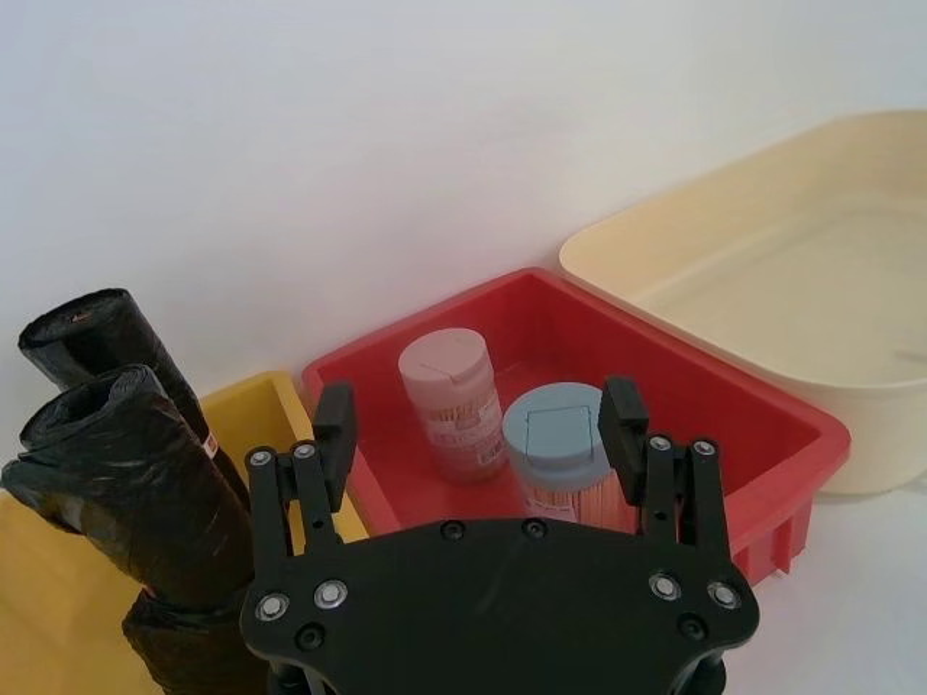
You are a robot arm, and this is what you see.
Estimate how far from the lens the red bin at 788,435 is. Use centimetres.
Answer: 24.7
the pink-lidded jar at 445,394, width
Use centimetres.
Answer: 4.6
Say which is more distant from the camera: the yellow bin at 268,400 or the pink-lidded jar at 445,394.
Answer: yellow bin
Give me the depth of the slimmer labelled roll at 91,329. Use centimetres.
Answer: 24.9
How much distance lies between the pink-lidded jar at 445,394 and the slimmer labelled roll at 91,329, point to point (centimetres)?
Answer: 16.7
